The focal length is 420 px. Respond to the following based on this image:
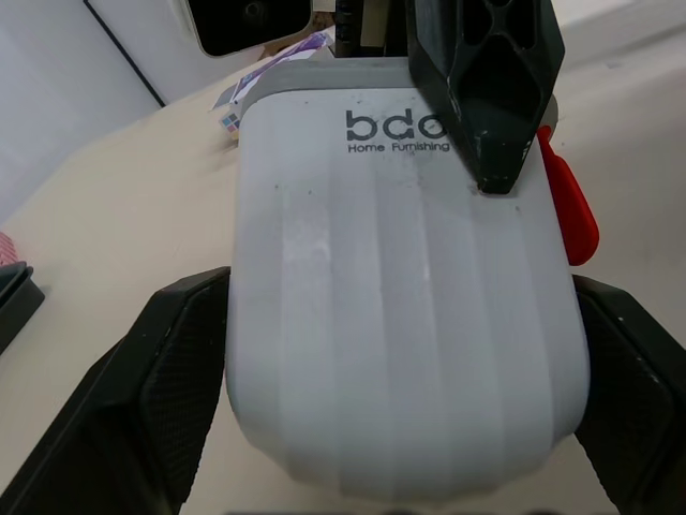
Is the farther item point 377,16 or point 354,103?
point 377,16

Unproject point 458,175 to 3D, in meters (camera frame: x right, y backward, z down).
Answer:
(0.020, -0.072, -0.014)

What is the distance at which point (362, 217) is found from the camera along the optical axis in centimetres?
7.2

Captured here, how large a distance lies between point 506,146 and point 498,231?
14 mm

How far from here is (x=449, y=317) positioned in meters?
0.07

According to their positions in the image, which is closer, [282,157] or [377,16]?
[282,157]

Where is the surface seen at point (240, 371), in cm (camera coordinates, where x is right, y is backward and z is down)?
(-1.6, -6.7, 1.8)

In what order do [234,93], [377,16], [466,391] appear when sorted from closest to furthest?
[466,391] < [377,16] < [234,93]

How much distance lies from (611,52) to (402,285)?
0.858 feet

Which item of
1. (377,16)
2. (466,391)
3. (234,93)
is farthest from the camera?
(234,93)

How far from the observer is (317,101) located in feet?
0.27

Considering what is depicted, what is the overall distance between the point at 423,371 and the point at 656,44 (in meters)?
0.27

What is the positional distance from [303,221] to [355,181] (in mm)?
12

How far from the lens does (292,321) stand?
6.7 centimetres

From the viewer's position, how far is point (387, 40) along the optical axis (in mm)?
123

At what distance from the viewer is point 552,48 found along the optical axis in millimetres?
73

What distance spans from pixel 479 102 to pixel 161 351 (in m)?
0.07

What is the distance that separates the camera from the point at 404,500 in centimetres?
6.5

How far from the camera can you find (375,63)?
83mm

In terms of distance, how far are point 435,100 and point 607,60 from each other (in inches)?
8.98

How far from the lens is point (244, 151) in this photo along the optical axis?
3.35 inches

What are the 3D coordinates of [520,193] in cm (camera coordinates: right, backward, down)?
(3.0, -7.2, -1.1)
